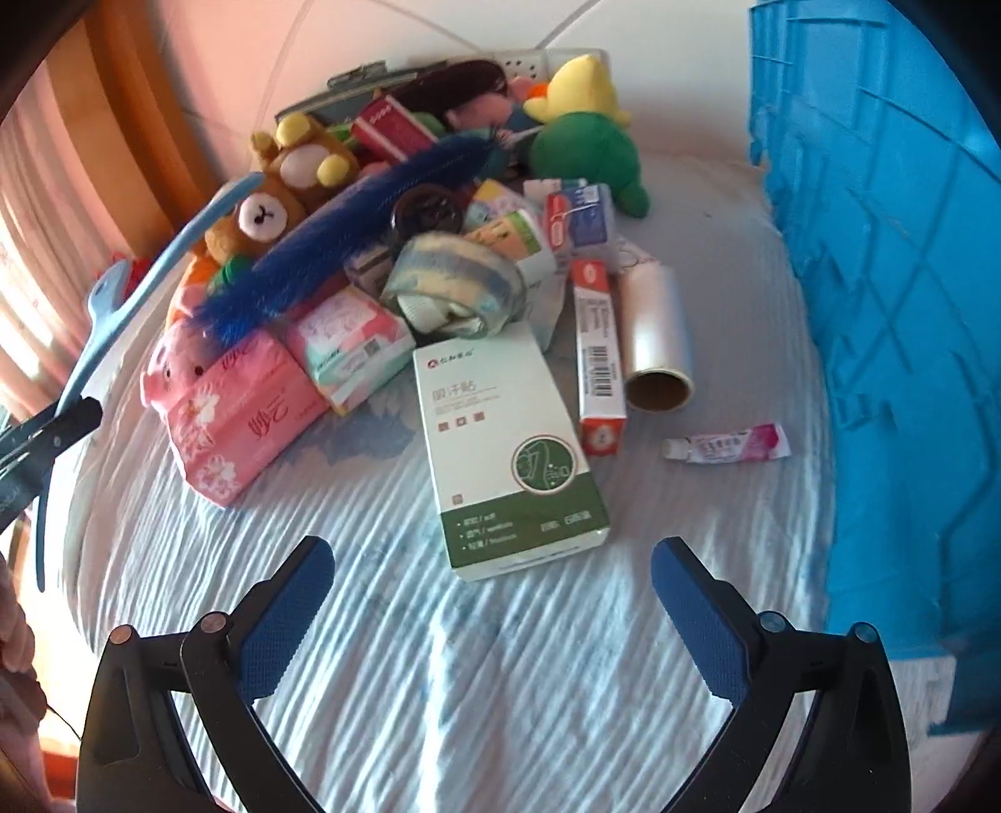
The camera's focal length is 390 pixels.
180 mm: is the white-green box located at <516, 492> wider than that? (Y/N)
N.
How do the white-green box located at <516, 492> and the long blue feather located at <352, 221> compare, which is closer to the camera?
That's the white-green box.
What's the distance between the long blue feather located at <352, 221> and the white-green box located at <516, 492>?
~9.3 in
